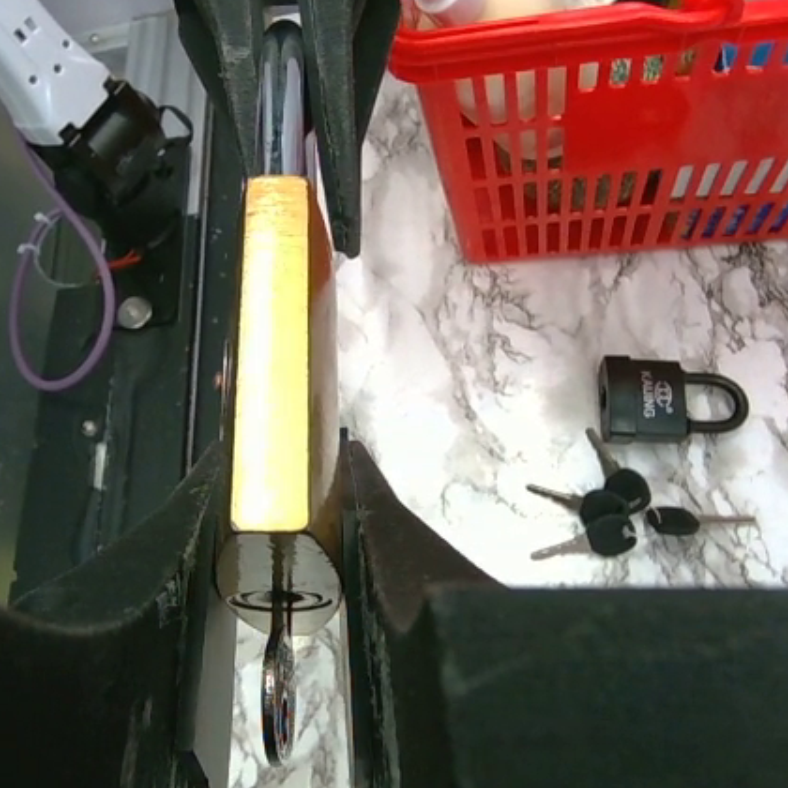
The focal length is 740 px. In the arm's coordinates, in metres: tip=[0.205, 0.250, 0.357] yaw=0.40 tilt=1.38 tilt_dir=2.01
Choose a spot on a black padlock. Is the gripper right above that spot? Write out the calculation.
Black padlock: pixel (644, 404)
Going straight down, the gripper lands at: (420, 663)
Gap right in the picture ≈ 0.154 m
Gap up in the picture ≈ 0.143 m
Picture right, in the arm's axes = (cos(yaw), sin(yaw)) = (cos(0.40), sin(0.40)) = (0.921, 0.389)
Picture up, in the arm's axes = (-sin(yaw), cos(yaw)) = (-0.389, 0.921)
Move = gap right × picture right + gap up × picture up = 0.154 × (0.921, 0.389) + 0.143 × (-0.389, 0.921) = (0.086, 0.192) m
New position = tip + move = (0.205, 0.250) + (0.086, 0.192) = (0.291, 0.442) m
Length of the move = √(0.086² + 0.192²) = 0.210 m
Lined up (within 0.02 m)? 0.210 ≥ 0.02, so no
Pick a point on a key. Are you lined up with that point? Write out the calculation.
Key: pixel (610, 537)
Going straight down, the gripper lands at: (420, 663)
Gap right in the picture ≈ 0.121 m
Gap up in the picture ≈ 0.065 m
Picture right, in the arm's axes = (cos(yaw), sin(yaw)) = (cos(0.40), sin(0.40)) = (0.921, 0.389)
Picture up, in the arm's axes = (-sin(yaw), cos(yaw)) = (-0.389, 0.921)
Move = gap right × picture right + gap up × picture up = 0.121 × (0.921, 0.389) + 0.065 × (-0.389, 0.921) = (0.086, 0.107) m
New position = tip + move = (0.205, 0.250) + (0.086, 0.107) = (0.291, 0.357) m
Length of the move = √(0.086² + 0.107²) = 0.137 m
Lined up (within 0.02 m)? 0.137 ≥ 0.02, so no
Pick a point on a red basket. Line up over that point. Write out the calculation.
Red basket: pixel (719, 119)
Going straight down, the gripper lands at: (420, 663)
Gap right in the picture ≈ 0.192 m
Gap up in the picture ≈ 0.249 m
Picture right, in the arm's axes = (cos(yaw), sin(yaw)) = (cos(0.40), sin(0.40)) = (0.921, 0.389)
Picture up, in the arm's axes = (-sin(yaw), cos(yaw)) = (-0.389, 0.921)
Move = gap right × picture right + gap up × picture up = 0.192 × (0.921, 0.389) + 0.249 × (-0.389, 0.921) = (0.080, 0.304) m
New position = tip + move = (0.205, 0.250) + (0.080, 0.304) = (0.285, 0.554) m
Length of the move = √(0.080² + 0.304²) = 0.314 m
Already lined up (within 0.02 m)? 0.314 ≥ 0.02, so no
